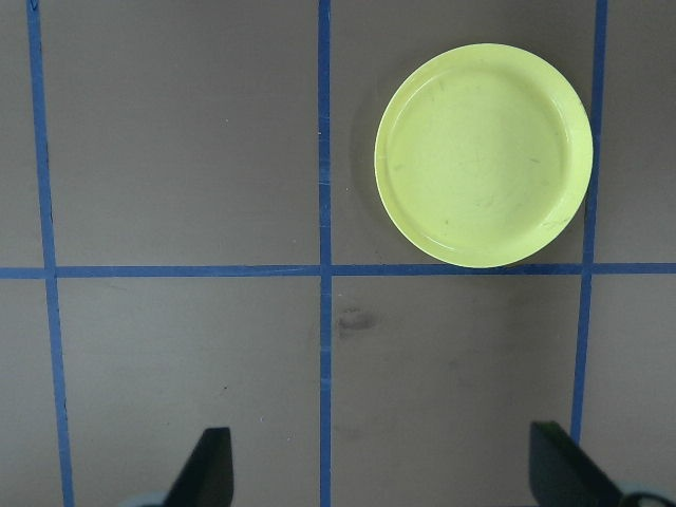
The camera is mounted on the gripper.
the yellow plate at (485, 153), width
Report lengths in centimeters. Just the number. 18.7
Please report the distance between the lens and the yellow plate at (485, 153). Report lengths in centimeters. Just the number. 42.6
